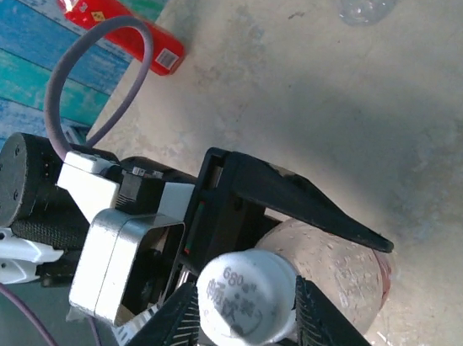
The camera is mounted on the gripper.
Question: Starting at the camera, which would the arm touch after the shorter straight move, the small round white plastic cap at (247,286) or the red-label bottle at (86,6)?
Answer: the small round white plastic cap

Question: Which side of the red-label bottle at (86,6) is the small round white plastic cap at (247,286) on, left or right?
Answer: right

Question: A guess about which side of the red-label bottle at (86,6) the small round white plastic cap at (247,286) is on turned out correct. Which side was guessed, right or left?
Answer: right

Question: If this photo were turned upside down, which would then appear lower in it: the small round white plastic cap at (247,286) or the red-label bottle at (86,6)?
Answer: the red-label bottle

Question: If the red-label bottle at (86,6) were moved to exactly where the small round white plastic cap at (247,286) is, would it look smaller in the photo?
Answer: no

